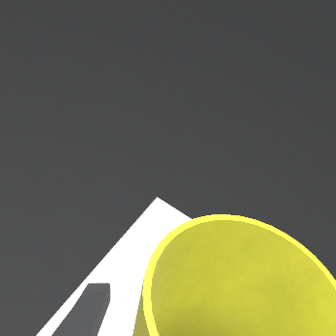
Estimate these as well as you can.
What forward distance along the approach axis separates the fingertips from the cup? ~9.9 cm
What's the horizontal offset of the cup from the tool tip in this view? 1.7 cm right
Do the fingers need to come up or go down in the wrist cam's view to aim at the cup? down
